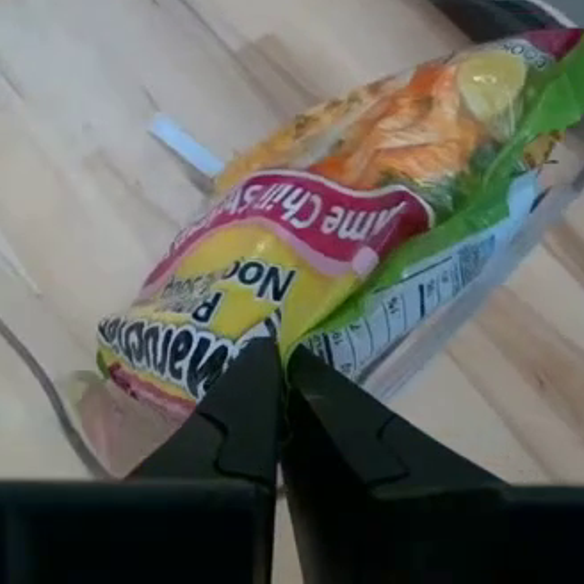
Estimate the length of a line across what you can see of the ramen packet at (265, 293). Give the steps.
True span ≈ 19.1 cm
Edge pixels: (97, 437), (575, 29)
Span in pixels = √((575 − 97)² + (437 − 29)²) = 628 px
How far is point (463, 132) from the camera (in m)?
0.122
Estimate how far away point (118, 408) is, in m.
0.216
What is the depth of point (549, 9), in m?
0.258
